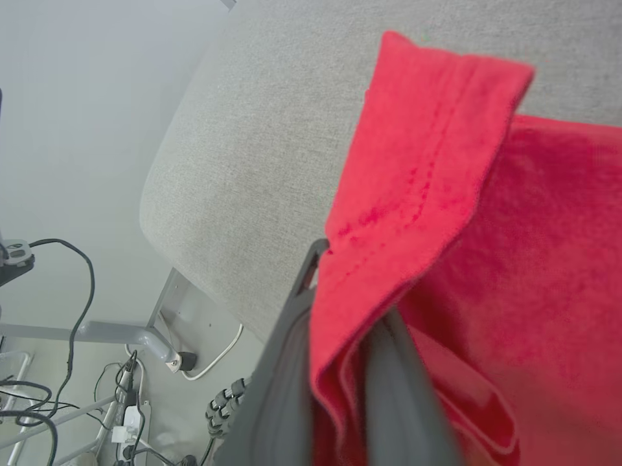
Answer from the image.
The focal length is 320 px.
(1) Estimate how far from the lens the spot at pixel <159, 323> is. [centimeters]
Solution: 107.7 centimeters
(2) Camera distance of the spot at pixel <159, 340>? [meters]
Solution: 0.938 meters
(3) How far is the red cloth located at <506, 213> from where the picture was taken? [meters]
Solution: 0.137 meters
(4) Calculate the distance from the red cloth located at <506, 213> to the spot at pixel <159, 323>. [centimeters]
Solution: 115.2 centimeters
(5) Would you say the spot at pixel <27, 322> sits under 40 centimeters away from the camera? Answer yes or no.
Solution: no
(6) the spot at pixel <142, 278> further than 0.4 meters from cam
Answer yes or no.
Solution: yes
